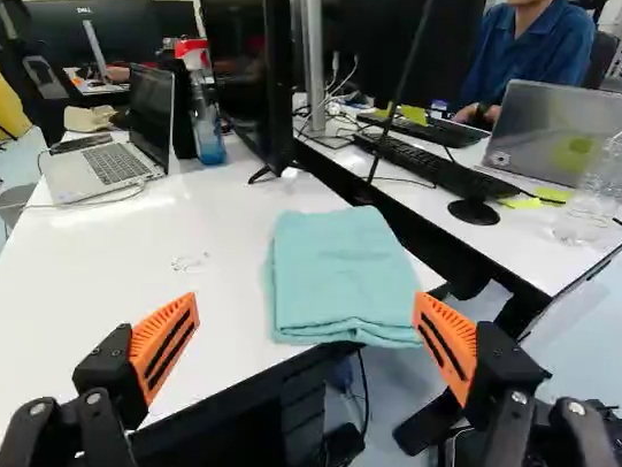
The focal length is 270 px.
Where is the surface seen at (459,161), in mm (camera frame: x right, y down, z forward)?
(391, -189, 742)

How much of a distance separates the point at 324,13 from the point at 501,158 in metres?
0.623

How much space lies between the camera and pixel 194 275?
0.395m

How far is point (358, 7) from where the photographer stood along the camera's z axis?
2.308 ft

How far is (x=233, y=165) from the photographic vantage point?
720 mm

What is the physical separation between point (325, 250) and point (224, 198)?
0.277 m

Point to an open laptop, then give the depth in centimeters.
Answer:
(117, 170), 65.2 centimeters

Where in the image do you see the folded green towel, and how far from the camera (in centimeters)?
[342, 273], 38.6 centimeters

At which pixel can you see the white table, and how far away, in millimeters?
(97, 297), 354 millimeters

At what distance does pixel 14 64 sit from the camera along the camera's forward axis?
1.137m

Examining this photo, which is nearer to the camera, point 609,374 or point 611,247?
point 611,247

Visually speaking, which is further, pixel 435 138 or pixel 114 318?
pixel 435 138

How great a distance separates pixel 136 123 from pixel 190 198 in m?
0.390

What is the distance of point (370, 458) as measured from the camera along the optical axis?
83.7 cm

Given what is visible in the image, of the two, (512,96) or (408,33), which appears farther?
(408,33)

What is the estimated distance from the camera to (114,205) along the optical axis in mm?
544

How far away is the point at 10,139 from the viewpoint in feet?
10.514

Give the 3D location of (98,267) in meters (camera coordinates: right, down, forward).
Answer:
(-0.320, 0.051, 0.400)

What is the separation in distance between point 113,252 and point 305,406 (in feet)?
1.343

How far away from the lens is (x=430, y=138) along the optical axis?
86.9 centimetres
